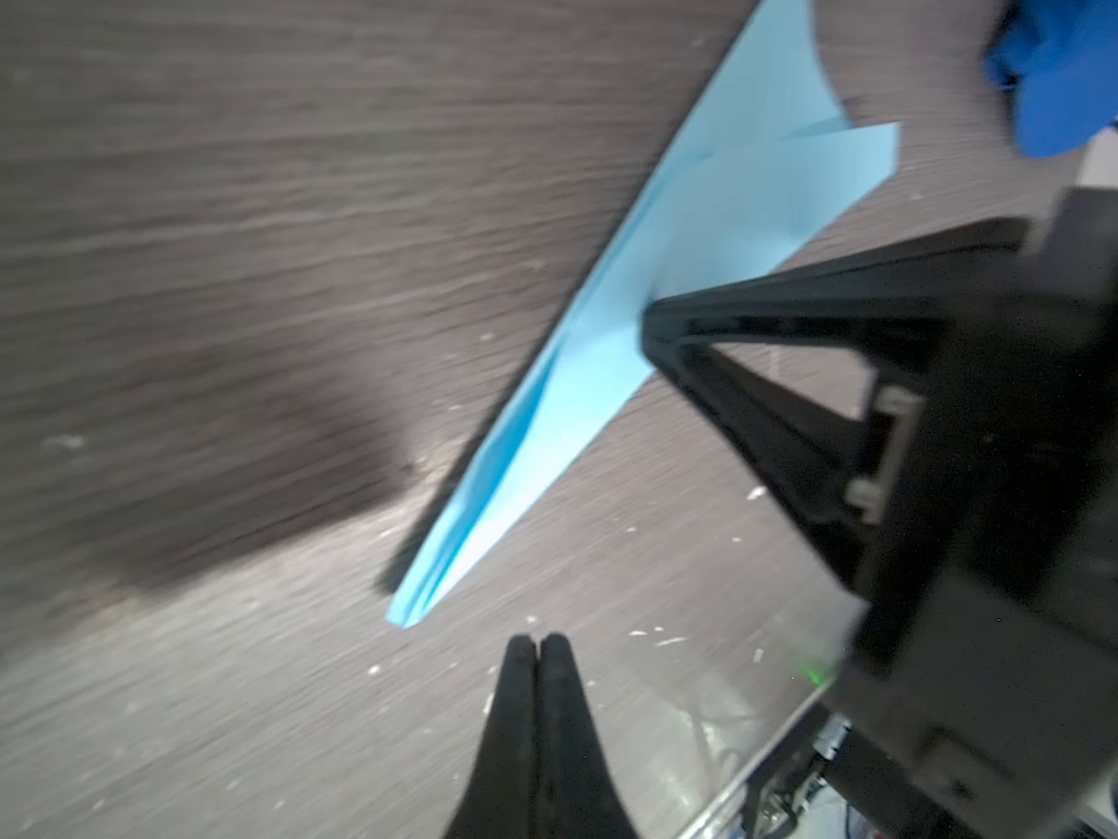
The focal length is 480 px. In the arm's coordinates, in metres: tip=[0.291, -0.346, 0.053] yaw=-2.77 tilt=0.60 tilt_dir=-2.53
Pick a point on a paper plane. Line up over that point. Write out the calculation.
Paper plane: pixel (571, 384)
Going straight down, the gripper lands at: (447, 564)
Gap right in the picture ≈ 0.040 m
Gap up in the picture ≈ 0.038 m
Picture right, in the arm's axes = (cos(yaw), sin(yaw)) = (cos(-2.77), sin(-2.77)) = (-0.932, -0.363)
Picture up, in the arm's axes = (-sin(yaw), cos(yaw)) = (0.363, -0.932)
Move = gap right × picture right + gap up × picture up = 0.040 × (-0.932, -0.363) + 0.038 × (0.363, -0.932) = (-0.023, -0.050) m
New position = tip + move = (0.291, -0.346) + (-0.023, -0.050) = (0.268, -0.396) m
Distance to move = √((-0.023)² + (-0.050)²) = 0.055 m
Lined up before the move (within 0.02 m)? 0.055 ≥ 0.02, so no
